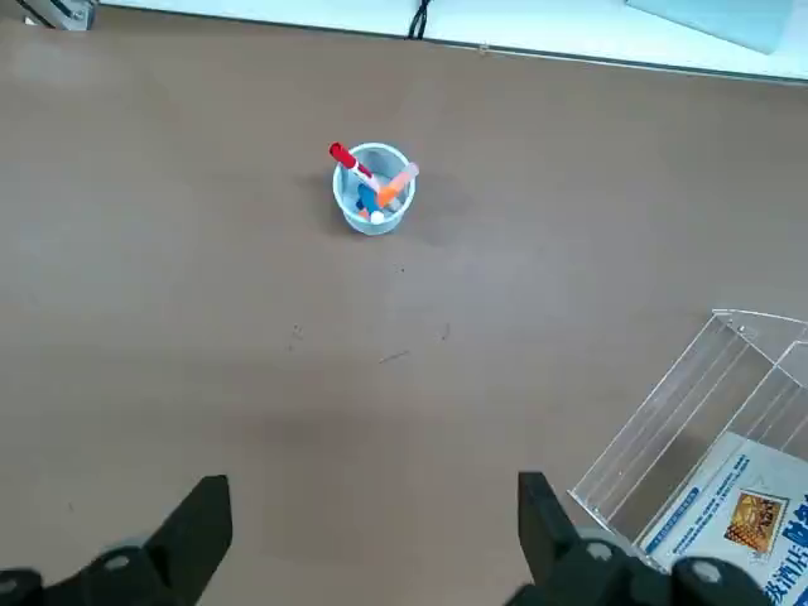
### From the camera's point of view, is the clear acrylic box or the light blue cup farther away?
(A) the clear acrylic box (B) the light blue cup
A

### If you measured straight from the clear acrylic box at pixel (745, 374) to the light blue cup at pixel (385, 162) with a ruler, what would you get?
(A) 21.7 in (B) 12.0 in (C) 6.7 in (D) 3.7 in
A

